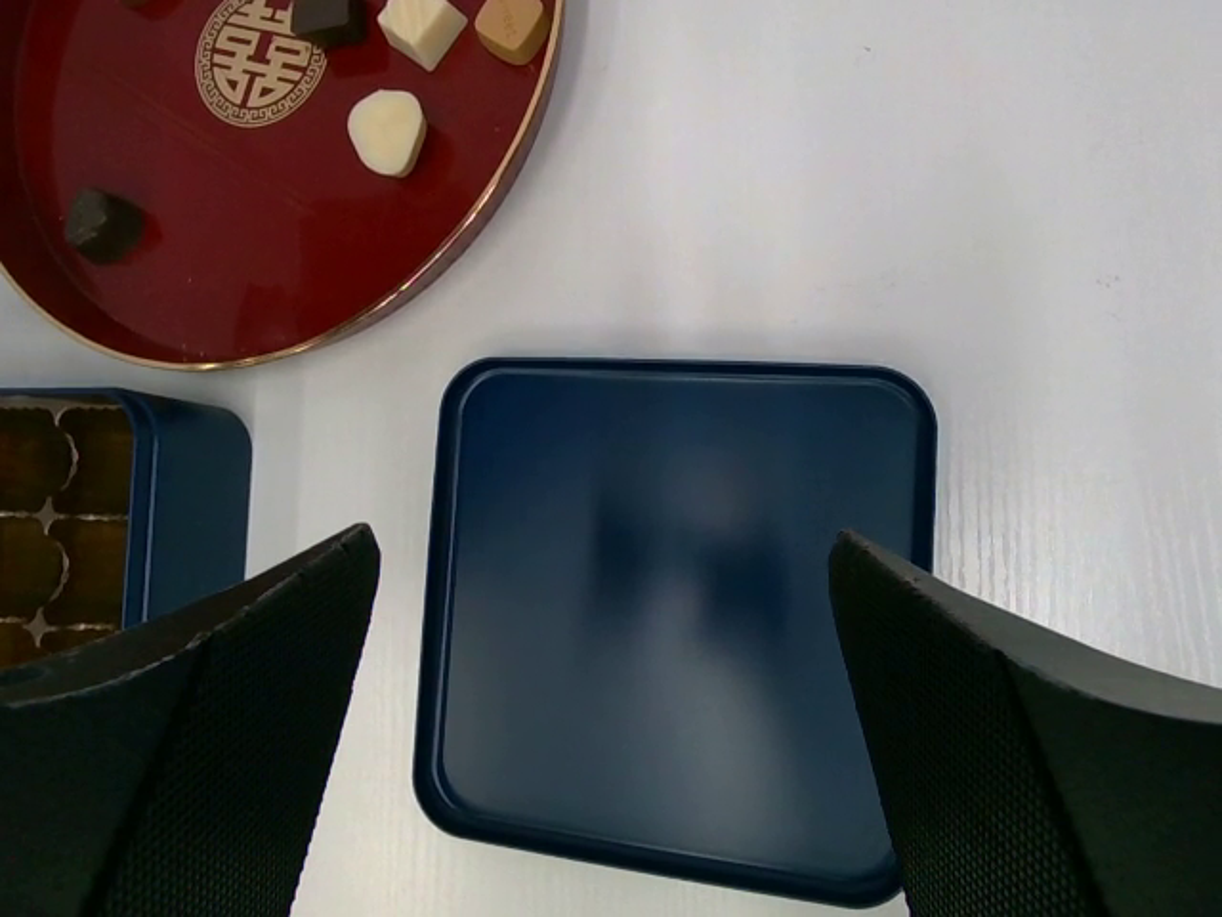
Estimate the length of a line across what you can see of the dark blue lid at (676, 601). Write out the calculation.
Physical size ≈ 18.9 cm
Opposite edges: (655, 871), (695, 363)
Size in pixels = sqrt((695 - 655)^2 + (871 - 363)^2) = 510 px
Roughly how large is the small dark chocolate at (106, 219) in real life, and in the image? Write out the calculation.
Physical size ≈ 3.2 cm
Opposite edges: (88, 259), (118, 197)
Size in pixels = sqrt((118 - 88)^2 + (259 - 197)^2) = 69 px
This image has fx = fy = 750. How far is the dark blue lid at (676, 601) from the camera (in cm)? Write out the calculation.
Distance from the camera = focal length * physical size / size in pixels = 750 * 18.9 / 510 = 27.8 cm
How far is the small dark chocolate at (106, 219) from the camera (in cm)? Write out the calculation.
Distance from the camera = focal length * physical size / size in pixels = 750 * 3.2 / 69 = 34.8 cm
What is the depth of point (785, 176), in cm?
28.5
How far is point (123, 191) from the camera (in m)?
0.35
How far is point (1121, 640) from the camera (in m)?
0.25
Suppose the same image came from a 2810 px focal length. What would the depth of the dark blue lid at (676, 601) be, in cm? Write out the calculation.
Distance from the camera = focal length * physical size / size in pixels = 2810 * 18.9 / 510 = 104.1 cm
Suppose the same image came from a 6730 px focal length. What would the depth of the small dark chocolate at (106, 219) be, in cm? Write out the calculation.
Distance from the camera = focal length * physical size / size in pixels = 6730 * 3.2 / 69 = 312.1 cm
